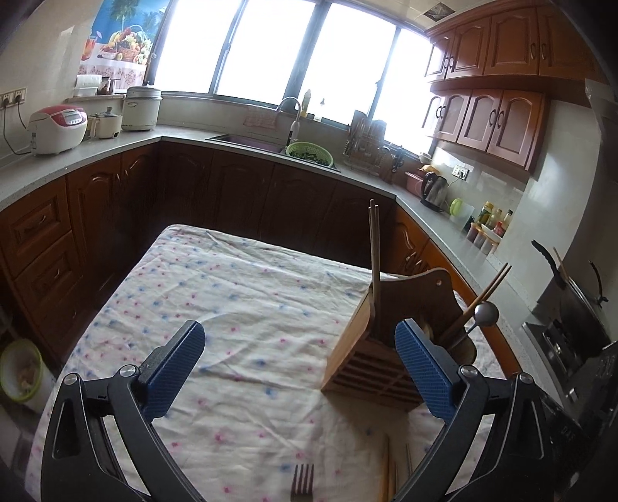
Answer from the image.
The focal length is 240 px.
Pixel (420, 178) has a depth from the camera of 1.482 m.
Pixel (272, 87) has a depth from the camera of 1.603 m.
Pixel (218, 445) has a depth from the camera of 0.175 m.
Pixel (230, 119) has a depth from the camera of 1.560 m.
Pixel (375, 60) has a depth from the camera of 1.431 m.
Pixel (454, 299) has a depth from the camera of 0.236 m.
